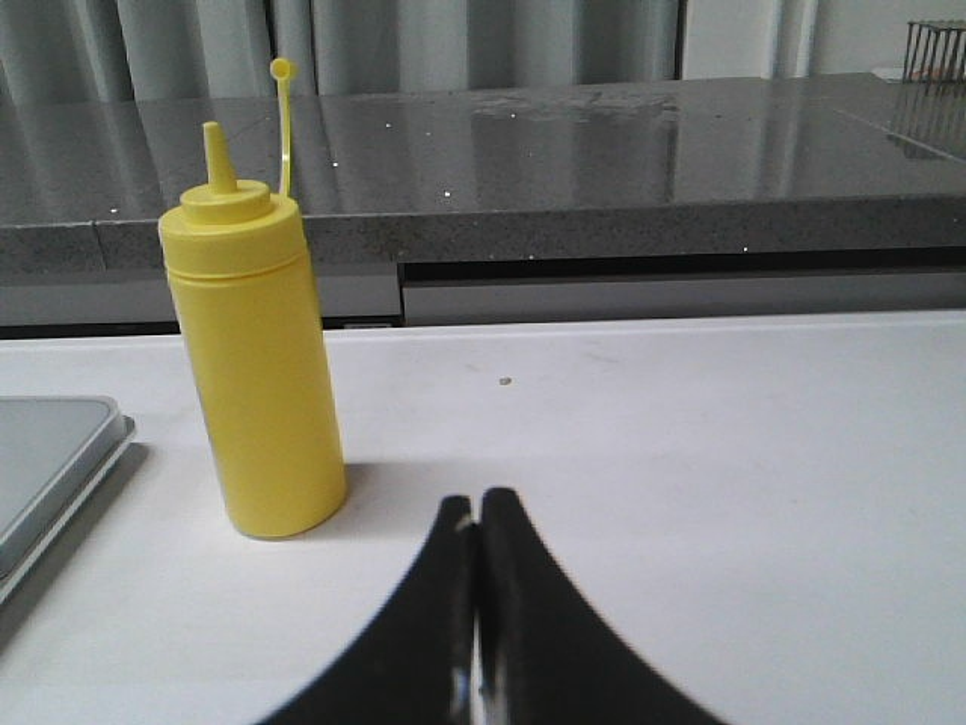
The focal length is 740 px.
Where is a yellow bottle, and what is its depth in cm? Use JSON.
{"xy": [233, 240], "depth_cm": 29.9}
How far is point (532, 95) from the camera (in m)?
0.964
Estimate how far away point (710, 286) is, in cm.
56.6
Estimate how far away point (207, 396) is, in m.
0.333
